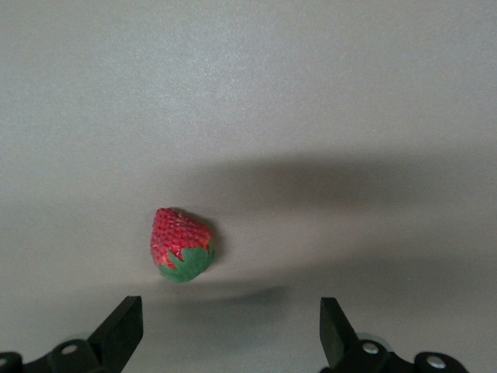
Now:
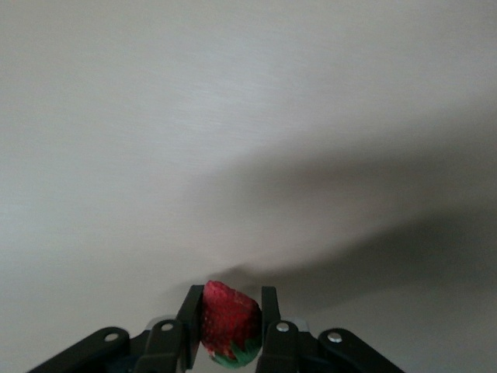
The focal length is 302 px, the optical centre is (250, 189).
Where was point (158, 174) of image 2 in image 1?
[107, 89]
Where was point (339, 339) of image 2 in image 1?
on the gripper
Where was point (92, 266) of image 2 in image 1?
[15, 174]
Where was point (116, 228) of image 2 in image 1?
[49, 137]
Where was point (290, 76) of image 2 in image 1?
[265, 17]
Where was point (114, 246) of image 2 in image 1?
[44, 157]
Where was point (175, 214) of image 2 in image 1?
[117, 135]
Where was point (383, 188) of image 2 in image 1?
[330, 154]
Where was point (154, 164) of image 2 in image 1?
[104, 76]
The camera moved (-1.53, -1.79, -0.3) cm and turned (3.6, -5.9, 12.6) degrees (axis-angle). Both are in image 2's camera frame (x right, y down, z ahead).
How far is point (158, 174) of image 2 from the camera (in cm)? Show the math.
Match in image 1: (107, 89)
Lens distortion: small
With the camera's turn undone = (107, 89) rotated by (-3.6, 5.9, -12.6) degrees = (130, 142)
Disparity in y = 142 - 174 = -32 px
Pixels from centre = 142 - 189 = -47 px
Depth = (focal length * move down - pixels from centre * move ahead) / disparity = (302 * (-1.79) - (-47) * (-0.3)) / (-32) = (-540.58 - 14.1) / (-32) = -554.68 / (-32) = 17.3 cm
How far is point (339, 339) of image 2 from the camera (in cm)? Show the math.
Match in image 1: it moves with the camera, so can't triangulate
Estimated depth: about 10.7 cm
